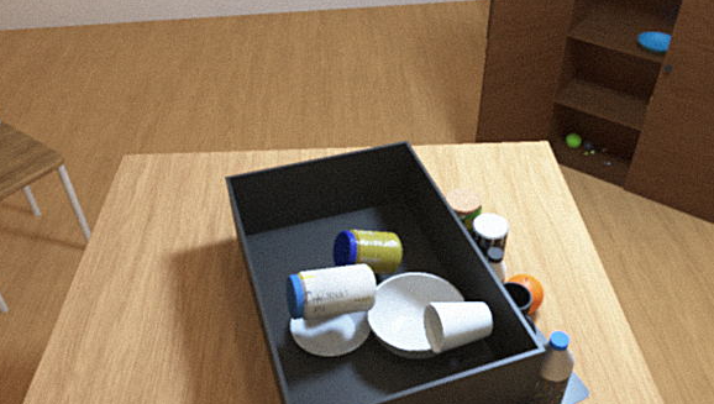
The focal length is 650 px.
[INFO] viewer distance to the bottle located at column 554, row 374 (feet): 3
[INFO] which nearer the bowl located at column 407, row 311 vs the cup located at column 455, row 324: cup
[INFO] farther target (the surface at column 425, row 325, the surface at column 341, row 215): surface at column 341, row 215
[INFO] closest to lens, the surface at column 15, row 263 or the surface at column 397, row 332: surface at column 397, row 332
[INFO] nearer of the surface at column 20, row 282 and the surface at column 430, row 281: surface at column 430, row 281
